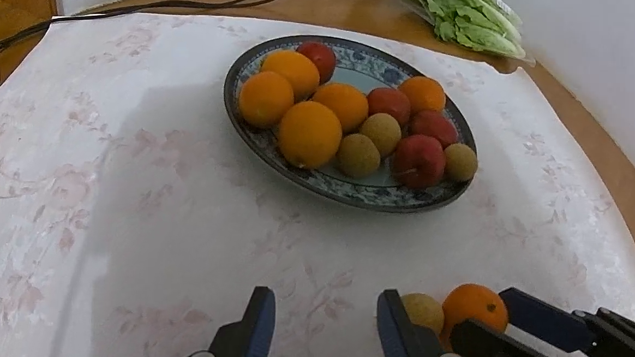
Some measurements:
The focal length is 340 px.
To bring the blue floral-rimmed ceramic plate seen at 363,66 over to the apple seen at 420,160, does the robot need to move it down or up in the image? Answer: Down.
Suppose the fingers open to 2 centimetres. Is the orange seen at 311,132 too wide to slip between them? Answer: Yep.
is a 5 centimetres opening between the fingers too small for the apple? Answer: Nope.
